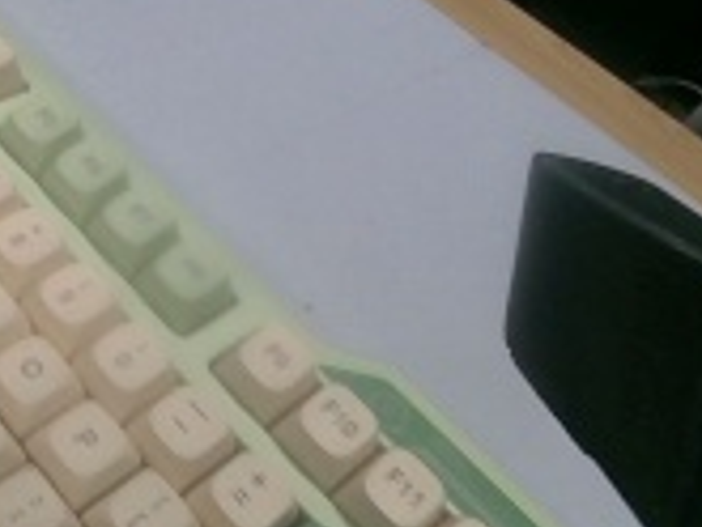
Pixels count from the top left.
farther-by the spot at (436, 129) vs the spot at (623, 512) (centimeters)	9.2
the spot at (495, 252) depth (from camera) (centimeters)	33.3
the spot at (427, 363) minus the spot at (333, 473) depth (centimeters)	8.4
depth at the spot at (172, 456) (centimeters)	18.6
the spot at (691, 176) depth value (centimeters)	44.6
